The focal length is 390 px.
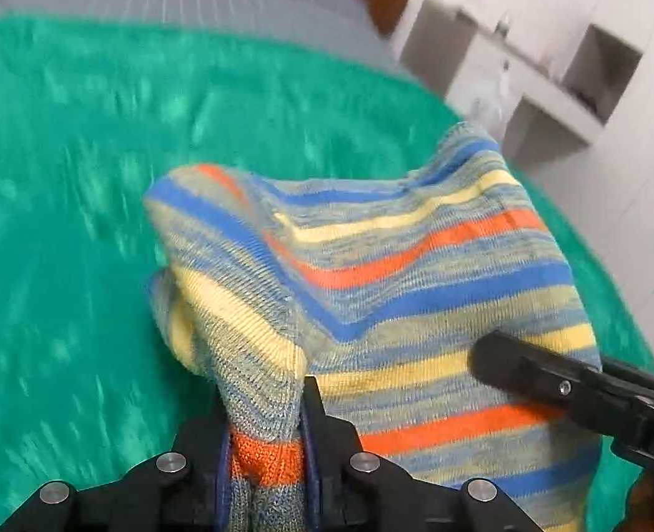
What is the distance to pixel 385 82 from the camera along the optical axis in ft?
2.578

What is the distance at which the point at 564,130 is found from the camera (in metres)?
2.009

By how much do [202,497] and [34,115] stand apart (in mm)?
397

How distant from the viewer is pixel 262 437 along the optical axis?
0.088 metres

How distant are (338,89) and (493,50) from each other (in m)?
1.196

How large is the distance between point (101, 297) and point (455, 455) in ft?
0.645

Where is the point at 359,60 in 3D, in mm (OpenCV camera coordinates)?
(99, -521, 881)

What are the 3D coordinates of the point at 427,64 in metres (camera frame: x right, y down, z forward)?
(0.500, -0.935, 1.583)

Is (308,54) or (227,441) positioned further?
(308,54)

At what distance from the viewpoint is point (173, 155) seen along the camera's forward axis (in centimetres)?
31.0

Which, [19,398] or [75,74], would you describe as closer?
[19,398]

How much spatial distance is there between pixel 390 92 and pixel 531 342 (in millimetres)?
698

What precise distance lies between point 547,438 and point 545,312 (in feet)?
0.172

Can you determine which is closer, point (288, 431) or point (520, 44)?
point (288, 431)

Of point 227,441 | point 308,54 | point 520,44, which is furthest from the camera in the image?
point 520,44

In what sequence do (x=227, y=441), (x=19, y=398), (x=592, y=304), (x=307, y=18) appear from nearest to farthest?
(x=227, y=441) → (x=19, y=398) → (x=592, y=304) → (x=307, y=18)

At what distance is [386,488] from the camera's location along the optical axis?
6.8 cm

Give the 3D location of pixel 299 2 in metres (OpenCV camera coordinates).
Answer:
(-0.055, -0.902, 1.090)

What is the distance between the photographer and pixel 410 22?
64.36 inches

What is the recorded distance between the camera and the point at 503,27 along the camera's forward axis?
4.399ft

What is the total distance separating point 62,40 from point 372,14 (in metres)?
1.374

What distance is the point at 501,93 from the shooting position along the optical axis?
1.500m

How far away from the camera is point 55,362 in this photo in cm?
15.2
